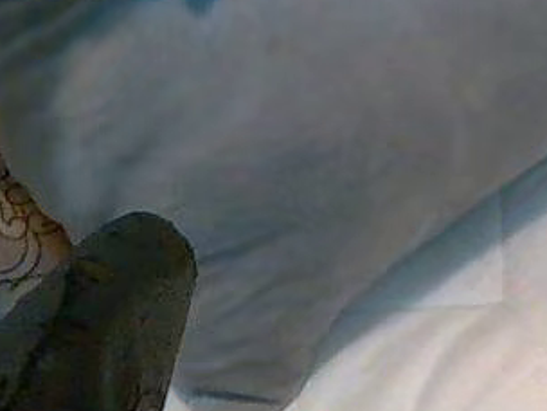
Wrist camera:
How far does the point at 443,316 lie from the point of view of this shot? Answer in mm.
about 314mm

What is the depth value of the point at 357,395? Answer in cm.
about 29.8cm

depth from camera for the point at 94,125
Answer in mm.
about 267mm

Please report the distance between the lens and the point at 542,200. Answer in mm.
about 349mm

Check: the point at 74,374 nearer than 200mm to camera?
yes

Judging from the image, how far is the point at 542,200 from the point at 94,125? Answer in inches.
about 8.3in

